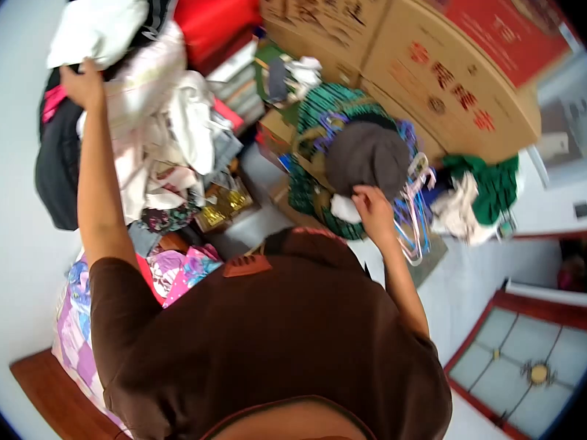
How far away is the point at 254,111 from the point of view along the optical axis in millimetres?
1061

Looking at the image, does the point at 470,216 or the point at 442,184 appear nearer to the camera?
the point at 470,216

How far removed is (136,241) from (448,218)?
3.468 feet

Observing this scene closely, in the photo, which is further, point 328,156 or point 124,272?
point 328,156

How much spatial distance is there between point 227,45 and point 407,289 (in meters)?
0.86

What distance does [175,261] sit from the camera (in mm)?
922

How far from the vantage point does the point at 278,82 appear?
2.230 feet

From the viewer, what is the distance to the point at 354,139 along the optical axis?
532 millimetres

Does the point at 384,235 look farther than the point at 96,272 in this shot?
Yes

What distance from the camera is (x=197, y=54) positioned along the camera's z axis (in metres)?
0.50

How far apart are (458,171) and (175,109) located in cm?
82.8

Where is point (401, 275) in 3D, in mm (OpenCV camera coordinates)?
(206, 106, 386)

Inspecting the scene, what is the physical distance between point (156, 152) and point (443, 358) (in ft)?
9.89

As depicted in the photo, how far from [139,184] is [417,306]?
72.8cm

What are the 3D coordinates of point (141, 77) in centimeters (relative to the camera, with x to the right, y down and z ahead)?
(-31.6, -29.8, 32.0)

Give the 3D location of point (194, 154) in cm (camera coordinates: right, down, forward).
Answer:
(-30.2, -19.8, 62.0)

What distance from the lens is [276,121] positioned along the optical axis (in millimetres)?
949

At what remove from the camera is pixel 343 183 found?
0.56 metres

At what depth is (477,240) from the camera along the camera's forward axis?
1.835ft

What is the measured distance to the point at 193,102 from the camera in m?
0.55

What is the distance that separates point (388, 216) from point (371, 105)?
347mm

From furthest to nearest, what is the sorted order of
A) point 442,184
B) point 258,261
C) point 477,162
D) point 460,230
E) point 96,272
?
1. point 442,184
2. point 460,230
3. point 477,162
4. point 258,261
5. point 96,272

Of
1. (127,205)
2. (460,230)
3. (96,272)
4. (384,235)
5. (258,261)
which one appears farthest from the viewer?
(460,230)
